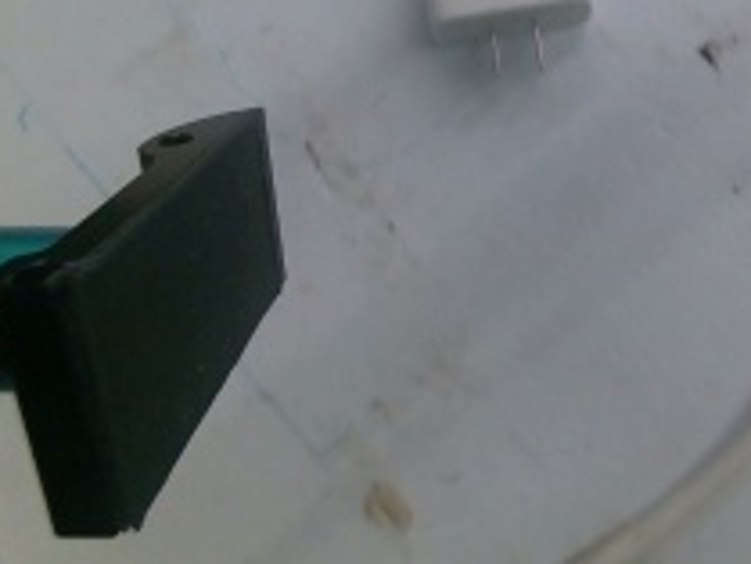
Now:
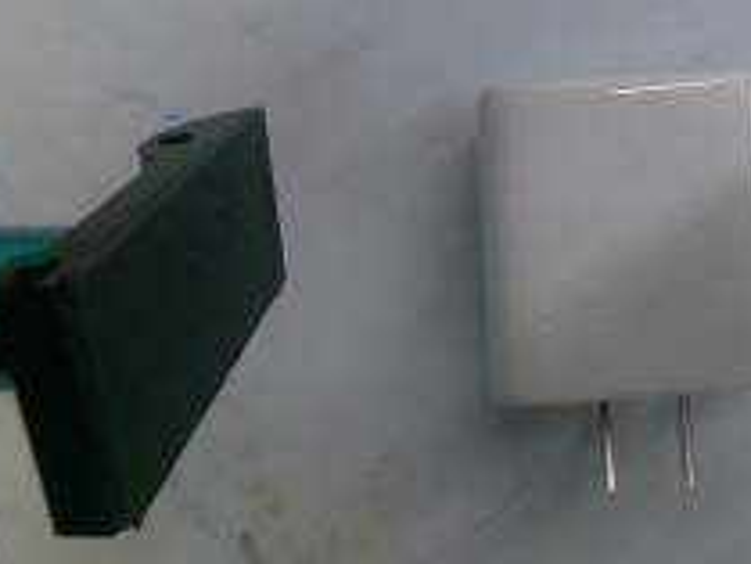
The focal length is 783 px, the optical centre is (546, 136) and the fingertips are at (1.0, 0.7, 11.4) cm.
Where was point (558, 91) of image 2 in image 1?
out of view
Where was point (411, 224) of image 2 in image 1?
out of view
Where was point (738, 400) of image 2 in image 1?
[577, 48]
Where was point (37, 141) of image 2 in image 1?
out of view
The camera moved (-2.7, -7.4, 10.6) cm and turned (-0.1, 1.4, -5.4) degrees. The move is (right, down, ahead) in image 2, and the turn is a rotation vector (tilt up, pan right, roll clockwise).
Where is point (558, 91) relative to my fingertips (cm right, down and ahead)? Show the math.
Match in image 1: out of view, so can't triangulate
Depth ≈ 12.0 cm
Right of the camera = (x - centre x) × depth / focal length = (558 - 546) × 12.0 / 783 = 0.2 cm
Down from the camera = (y - centre y) × depth / focal length = (91 - 136) × 12.0 / 783 = -0.7 cm
From the fingertips = (right, down, depth) - fingertips = (0.2, -0.7, 12.0) - (1.0, 0.7, 11.4) = (-0.8, -1.4, 0.6) cm
Would the fingertips close on that exact spot? maybe
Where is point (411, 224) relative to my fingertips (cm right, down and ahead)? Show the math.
Match in image 1: out of view, so can't triangulate
Depth ≈ 14.3 cm
Right of the camera = (x - centre x) × depth / focal length = (411 - 546) × 14.3 / 783 = -2.5 cm
Down from the camera = (y - centre y) × depth / focal length = (224 - 136) × 14.3 / 783 = 1.6 cm
From the fingertips = (right, down, depth) - fingertips = (-2.5, 1.6, 14.3) - (1.0, 0.7, 11.4) = (-3.5, 0.9, 2.9) cm
Would the fingertips close on that exact spot? no
